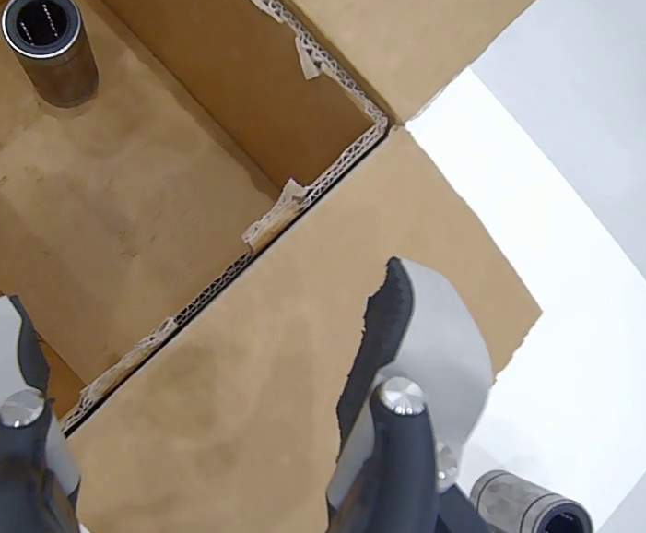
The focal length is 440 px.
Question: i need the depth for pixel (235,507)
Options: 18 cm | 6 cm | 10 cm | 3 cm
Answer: 18 cm

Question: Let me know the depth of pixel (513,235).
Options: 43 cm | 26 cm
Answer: 43 cm

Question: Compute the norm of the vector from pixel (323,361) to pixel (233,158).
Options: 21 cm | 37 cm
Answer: 21 cm

